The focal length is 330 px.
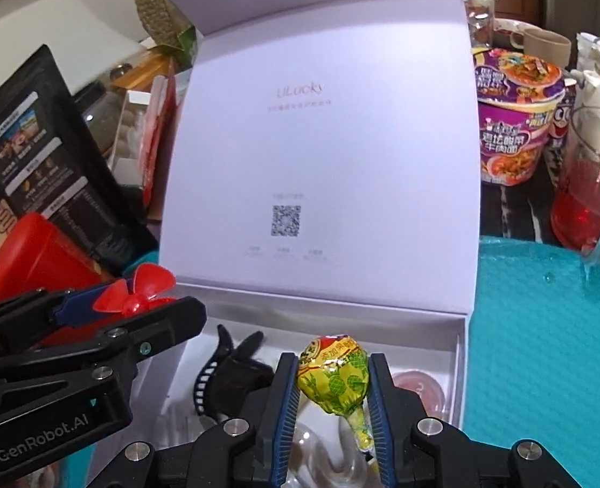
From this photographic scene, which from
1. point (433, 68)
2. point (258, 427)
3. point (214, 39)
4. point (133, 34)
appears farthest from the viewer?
point (133, 34)

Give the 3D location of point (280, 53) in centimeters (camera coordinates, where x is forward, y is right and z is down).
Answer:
(21.6, -1.7, -14.0)

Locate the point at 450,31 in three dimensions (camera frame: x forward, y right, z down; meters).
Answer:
(0.167, 0.092, -0.141)

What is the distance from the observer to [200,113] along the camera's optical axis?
240 mm

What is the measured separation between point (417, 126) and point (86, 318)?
20.9 cm

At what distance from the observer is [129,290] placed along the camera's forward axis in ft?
0.518

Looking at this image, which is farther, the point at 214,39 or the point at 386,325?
the point at 214,39

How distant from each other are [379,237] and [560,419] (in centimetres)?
16.8

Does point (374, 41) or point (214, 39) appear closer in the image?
point (374, 41)

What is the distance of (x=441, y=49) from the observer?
16.9cm

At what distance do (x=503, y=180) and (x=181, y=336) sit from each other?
0.991ft

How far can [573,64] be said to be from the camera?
0.377 metres

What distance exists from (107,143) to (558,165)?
1.785 feet

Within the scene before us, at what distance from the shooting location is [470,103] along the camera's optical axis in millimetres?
160

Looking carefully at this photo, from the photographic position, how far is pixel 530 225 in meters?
0.247

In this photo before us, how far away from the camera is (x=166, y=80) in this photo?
0.293 meters

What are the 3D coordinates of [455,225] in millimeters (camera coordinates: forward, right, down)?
(160, 81, -11)

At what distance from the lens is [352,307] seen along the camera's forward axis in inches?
7.19

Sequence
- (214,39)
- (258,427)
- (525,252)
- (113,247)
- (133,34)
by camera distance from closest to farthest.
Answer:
1. (258,427)
2. (525,252)
3. (214,39)
4. (113,247)
5. (133,34)

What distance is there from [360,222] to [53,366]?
0.161 m

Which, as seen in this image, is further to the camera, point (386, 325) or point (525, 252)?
point (525, 252)

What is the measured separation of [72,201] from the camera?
269mm

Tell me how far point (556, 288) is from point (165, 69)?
533 mm
